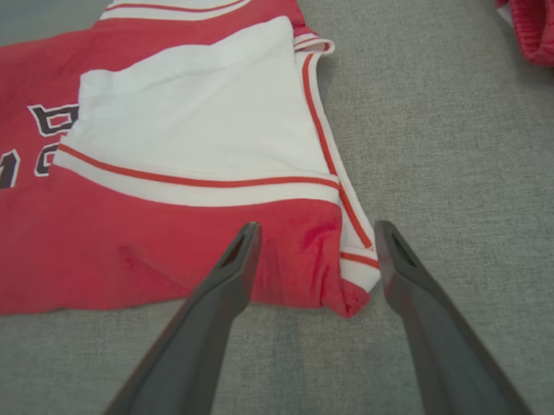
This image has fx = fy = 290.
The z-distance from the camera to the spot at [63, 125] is 20.7 centimeters.
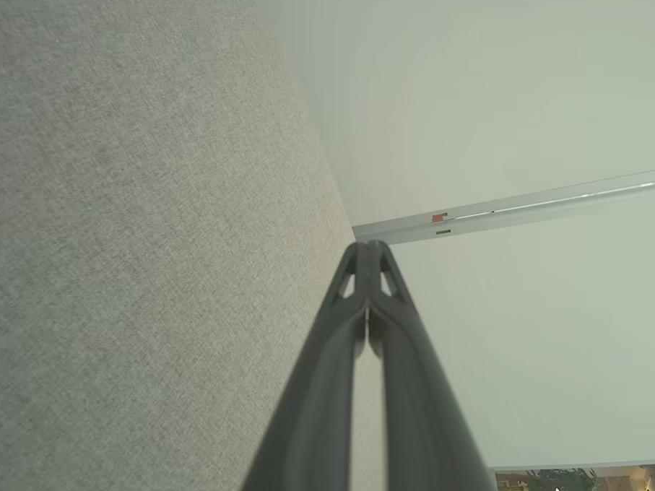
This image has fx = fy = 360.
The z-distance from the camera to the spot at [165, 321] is 18.9 centimeters.
